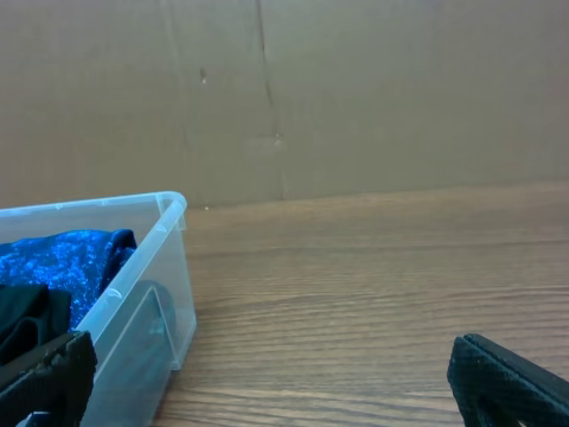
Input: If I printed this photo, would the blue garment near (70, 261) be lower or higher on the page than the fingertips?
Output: higher
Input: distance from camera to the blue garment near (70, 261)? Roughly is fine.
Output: 30 cm
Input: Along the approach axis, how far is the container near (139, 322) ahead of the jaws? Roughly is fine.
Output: 14 cm
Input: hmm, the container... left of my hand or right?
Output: left
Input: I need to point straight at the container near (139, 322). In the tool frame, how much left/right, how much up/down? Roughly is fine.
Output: 10 cm to the left and 11 cm down
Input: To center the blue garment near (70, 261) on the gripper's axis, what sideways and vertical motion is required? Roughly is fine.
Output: 16 cm to the left and 9 cm down
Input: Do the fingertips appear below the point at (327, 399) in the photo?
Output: no
